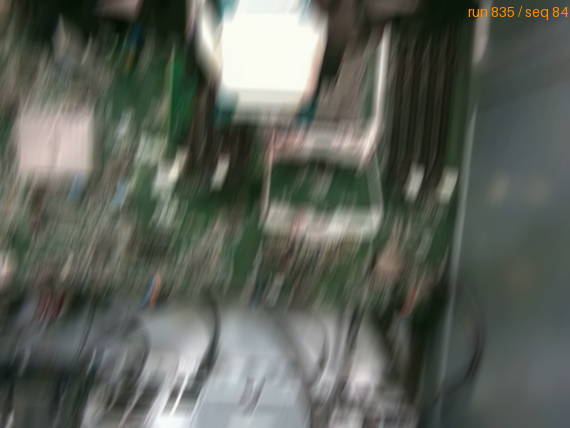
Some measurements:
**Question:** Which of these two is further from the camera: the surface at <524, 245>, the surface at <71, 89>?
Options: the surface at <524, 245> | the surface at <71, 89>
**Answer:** the surface at <71, 89>

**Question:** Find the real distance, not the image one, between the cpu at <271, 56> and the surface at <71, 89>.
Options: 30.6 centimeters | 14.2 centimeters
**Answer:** 14.2 centimeters

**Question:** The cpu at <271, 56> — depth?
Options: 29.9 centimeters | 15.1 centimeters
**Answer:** 15.1 centimeters

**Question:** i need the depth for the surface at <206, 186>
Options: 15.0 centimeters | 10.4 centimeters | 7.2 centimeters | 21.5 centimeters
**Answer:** 21.5 centimeters

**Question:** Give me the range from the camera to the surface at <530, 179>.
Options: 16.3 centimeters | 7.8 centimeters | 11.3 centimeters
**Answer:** 16.3 centimeters

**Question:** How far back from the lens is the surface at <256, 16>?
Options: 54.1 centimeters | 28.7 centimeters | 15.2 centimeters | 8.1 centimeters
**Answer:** 15.2 centimeters

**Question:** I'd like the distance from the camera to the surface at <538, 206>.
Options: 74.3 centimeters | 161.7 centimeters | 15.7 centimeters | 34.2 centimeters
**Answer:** 15.7 centimeters

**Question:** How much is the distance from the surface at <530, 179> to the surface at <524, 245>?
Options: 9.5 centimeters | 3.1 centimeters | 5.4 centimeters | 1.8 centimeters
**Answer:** 3.1 centimeters

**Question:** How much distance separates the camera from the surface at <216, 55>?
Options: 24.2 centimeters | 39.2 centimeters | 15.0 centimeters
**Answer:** 15.0 centimeters

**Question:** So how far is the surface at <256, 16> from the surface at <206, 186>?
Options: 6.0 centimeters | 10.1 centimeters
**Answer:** 10.1 centimeters

